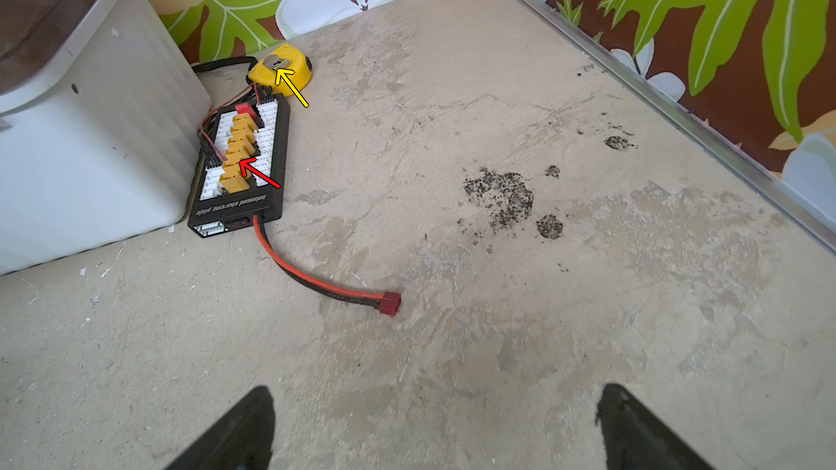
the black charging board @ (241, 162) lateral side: left
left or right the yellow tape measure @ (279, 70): left
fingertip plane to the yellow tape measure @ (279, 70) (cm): 33
